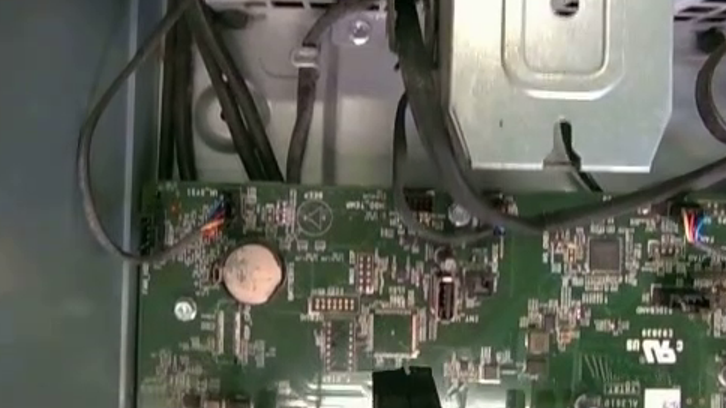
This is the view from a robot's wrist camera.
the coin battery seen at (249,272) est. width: 0.020 m
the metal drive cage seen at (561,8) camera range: 0.127 m
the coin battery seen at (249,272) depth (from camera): 0.200 m
